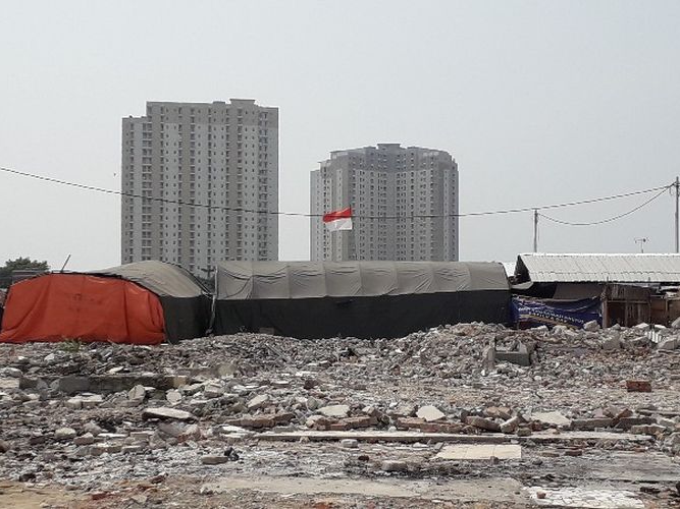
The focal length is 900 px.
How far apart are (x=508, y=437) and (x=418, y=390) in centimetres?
572

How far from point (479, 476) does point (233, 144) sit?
40363mm

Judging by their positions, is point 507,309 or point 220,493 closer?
point 220,493

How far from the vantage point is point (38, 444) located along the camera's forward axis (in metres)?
9.80

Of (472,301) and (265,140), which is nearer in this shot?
(472,301)

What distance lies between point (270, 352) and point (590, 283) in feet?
53.8

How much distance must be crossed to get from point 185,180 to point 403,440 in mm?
38222

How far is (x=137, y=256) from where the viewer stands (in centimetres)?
4691

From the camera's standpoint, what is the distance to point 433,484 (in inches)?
302

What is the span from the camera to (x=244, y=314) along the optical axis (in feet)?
91.8

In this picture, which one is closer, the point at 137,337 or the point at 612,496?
the point at 612,496

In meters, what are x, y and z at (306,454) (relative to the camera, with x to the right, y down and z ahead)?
(-0.34, 2.04, 9.18)

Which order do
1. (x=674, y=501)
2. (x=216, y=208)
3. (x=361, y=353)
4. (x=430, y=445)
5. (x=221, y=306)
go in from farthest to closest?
1. (x=216, y=208)
2. (x=221, y=306)
3. (x=361, y=353)
4. (x=430, y=445)
5. (x=674, y=501)

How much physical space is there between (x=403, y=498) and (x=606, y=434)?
4.24 metres

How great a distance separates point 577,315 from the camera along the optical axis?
28.4 metres

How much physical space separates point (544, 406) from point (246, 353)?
29.3 ft

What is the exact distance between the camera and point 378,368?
20055 millimetres

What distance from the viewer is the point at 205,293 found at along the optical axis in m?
29.2

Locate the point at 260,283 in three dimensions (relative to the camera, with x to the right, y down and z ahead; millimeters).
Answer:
(-2537, 927, 28698)

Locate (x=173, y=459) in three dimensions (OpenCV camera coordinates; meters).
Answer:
(-1.62, 2.00, 8.76)

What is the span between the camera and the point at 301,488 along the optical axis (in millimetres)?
7525

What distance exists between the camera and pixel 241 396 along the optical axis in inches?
516

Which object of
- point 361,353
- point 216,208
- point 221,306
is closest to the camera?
point 361,353
